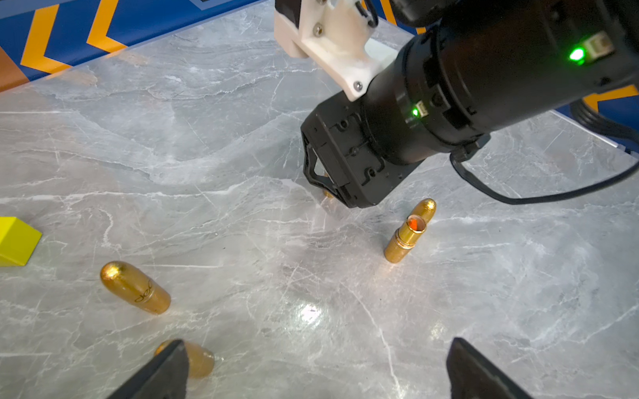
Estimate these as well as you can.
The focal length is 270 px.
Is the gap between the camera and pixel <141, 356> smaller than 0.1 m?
Nope

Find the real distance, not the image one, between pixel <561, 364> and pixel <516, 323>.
About 0.040 m

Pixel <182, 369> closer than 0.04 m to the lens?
Nope

